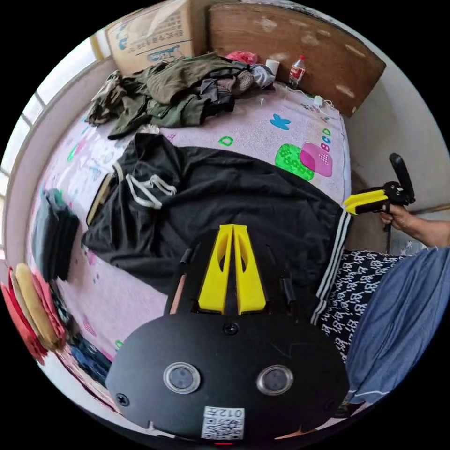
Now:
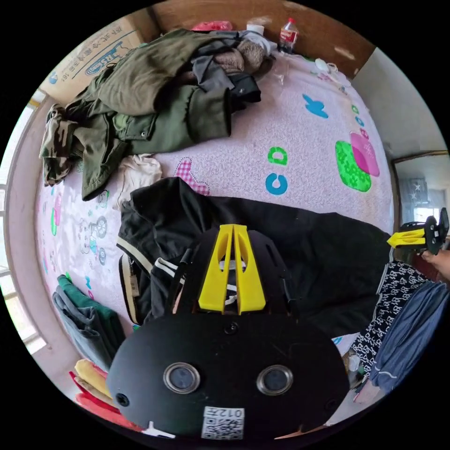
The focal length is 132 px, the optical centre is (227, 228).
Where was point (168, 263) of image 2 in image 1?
[133, 178]
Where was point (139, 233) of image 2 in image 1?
[128, 162]
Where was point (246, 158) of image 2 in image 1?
[205, 138]
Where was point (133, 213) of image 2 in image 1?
[132, 149]
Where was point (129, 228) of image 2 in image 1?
[124, 157]
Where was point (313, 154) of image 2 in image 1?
[255, 145]
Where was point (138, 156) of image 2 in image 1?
[151, 125]
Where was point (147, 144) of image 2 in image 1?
[159, 120]
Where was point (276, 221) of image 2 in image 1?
[204, 171]
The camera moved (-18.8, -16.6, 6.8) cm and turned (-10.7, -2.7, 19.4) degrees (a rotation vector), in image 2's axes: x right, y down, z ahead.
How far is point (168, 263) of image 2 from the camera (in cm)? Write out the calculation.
Match in image 1: (133, 178)
Lens distortion: too large to triangulate
Estimated depth ≈ 22.6 cm
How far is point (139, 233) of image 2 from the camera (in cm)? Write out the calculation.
Match in image 1: (128, 162)
Lens distortion: too large to triangulate
Estimated depth ≈ 23.5 cm
